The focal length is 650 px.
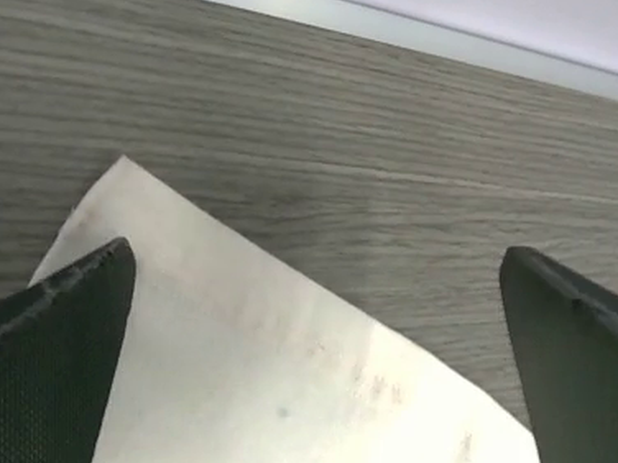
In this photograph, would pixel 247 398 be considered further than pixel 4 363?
Yes

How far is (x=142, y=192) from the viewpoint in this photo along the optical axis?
0.519 ft

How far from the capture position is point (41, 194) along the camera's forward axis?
0.147m

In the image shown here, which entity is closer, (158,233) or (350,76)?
(158,233)

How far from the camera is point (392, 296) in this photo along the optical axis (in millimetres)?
193

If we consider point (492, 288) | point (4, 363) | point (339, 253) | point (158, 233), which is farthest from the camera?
point (492, 288)

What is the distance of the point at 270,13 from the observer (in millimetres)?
183

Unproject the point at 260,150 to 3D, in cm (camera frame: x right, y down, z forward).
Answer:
(-1.3, -2.2, 17.5)

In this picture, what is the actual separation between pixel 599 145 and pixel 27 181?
0.205m

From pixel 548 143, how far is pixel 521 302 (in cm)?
11.6

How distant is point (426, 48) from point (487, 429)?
12.5 cm

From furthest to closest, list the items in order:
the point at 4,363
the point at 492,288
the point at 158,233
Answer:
the point at 492,288, the point at 158,233, the point at 4,363

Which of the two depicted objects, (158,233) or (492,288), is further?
(492,288)

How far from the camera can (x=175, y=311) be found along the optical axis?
0.528 ft

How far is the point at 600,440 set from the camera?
0.325ft

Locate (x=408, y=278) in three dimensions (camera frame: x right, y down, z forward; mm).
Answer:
(30, 14, 197)

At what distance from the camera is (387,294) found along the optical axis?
0.193m

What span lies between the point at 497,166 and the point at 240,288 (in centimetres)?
10.2

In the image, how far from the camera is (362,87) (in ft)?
0.630

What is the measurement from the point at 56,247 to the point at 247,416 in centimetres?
6.3

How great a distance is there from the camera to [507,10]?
0.222m

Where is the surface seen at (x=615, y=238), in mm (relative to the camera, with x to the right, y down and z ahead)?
(120, 3, 247)

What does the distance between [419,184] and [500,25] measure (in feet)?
0.239
